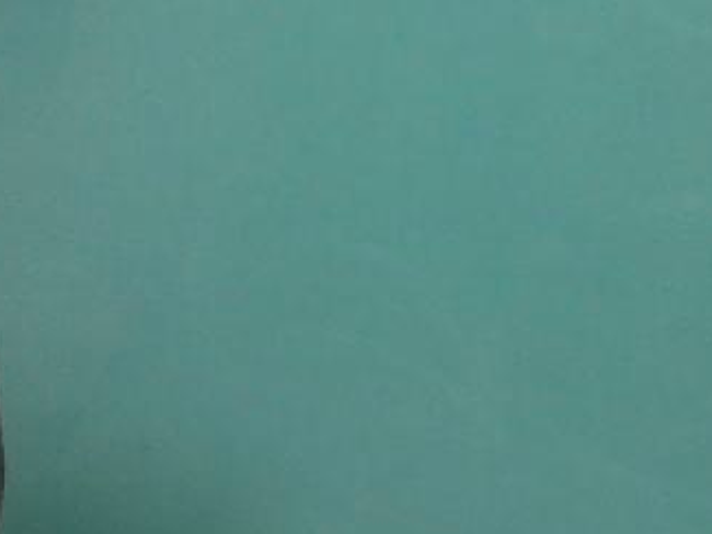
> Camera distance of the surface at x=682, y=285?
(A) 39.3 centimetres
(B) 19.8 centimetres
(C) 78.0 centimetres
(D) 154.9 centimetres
A
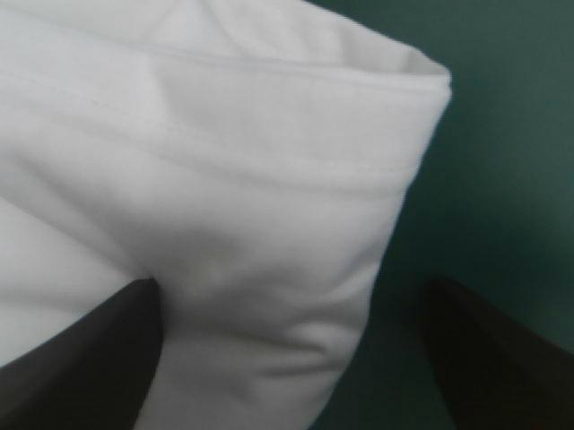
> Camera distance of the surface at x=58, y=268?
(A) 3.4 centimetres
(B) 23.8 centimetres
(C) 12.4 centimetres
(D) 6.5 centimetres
C
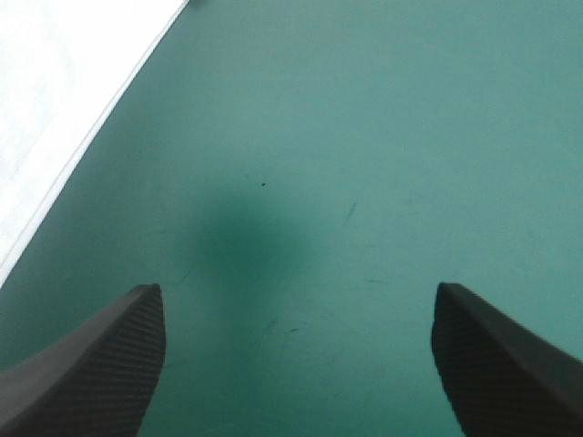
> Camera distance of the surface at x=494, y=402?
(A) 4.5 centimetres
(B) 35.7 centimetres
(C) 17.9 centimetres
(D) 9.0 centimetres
D
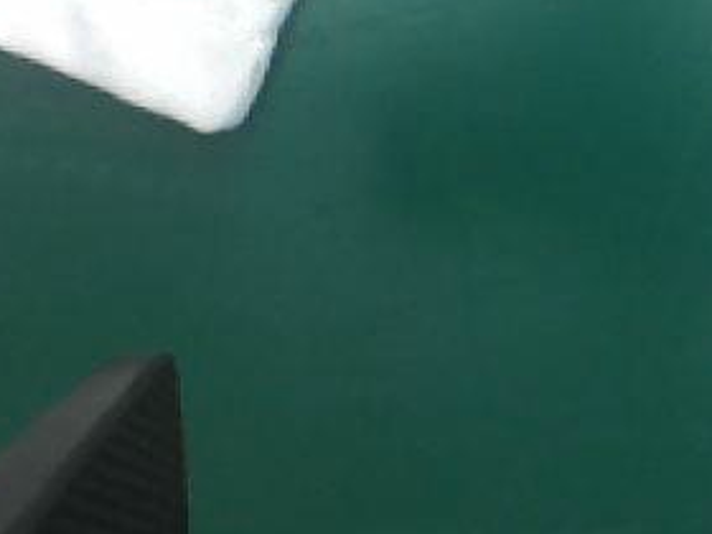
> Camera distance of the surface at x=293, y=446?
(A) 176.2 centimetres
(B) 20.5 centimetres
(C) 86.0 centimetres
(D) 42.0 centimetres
B
